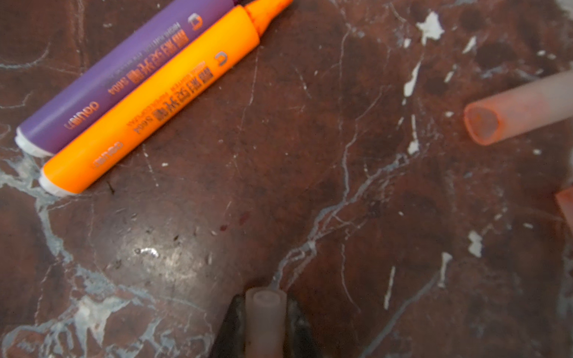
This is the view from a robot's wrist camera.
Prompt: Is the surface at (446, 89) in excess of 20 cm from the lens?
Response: No

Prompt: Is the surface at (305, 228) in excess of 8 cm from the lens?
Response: Yes

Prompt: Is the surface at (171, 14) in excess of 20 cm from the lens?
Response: No

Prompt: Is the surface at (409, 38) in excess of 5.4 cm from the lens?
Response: Yes

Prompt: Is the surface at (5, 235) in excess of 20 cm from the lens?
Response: No

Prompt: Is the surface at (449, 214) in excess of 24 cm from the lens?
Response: No

